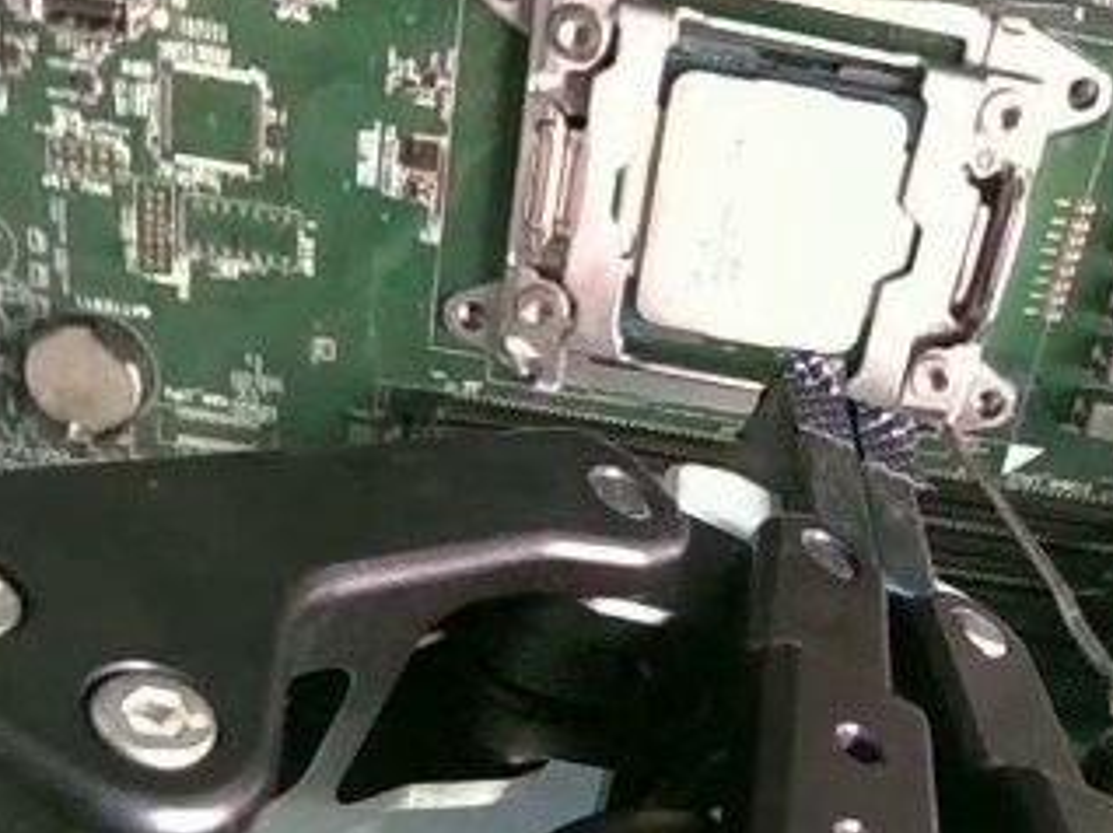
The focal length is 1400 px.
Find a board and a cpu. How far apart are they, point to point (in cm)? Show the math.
Board: at (232, 141), depth ≈ 22.9 cm
Cpu: at (785, 204), depth ≈ 22.6 cm
Difference in the image plane ≈ 9.2 cm
Depth difference = 22.9 - 22.6 = 0.3 cm
Distance = sqrt(difference in the image plane^2 + depth difference^2) = sqrt(9.2^2 + 0.3^2) = 9.2 cm
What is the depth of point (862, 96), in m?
0.220
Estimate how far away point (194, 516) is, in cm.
8.7
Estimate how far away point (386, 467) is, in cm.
10.1
